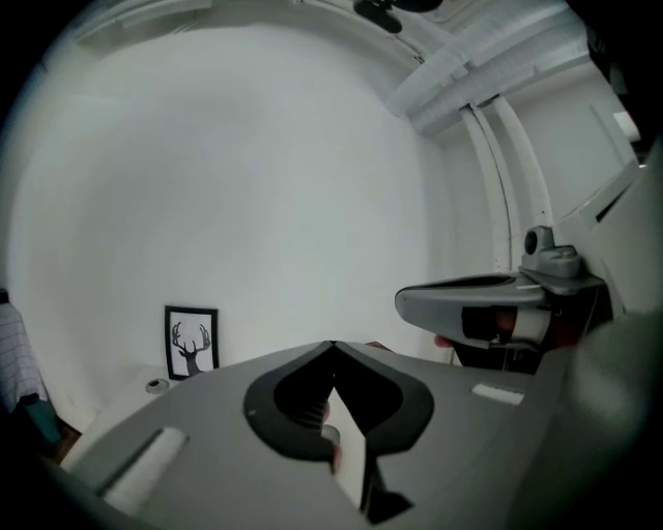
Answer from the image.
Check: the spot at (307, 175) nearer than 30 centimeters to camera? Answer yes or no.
No

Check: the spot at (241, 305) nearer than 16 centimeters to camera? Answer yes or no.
No

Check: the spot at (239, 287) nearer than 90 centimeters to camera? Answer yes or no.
Yes

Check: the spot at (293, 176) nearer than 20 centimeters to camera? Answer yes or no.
No

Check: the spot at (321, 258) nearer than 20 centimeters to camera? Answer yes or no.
No

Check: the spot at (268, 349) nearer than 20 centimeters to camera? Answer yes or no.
No

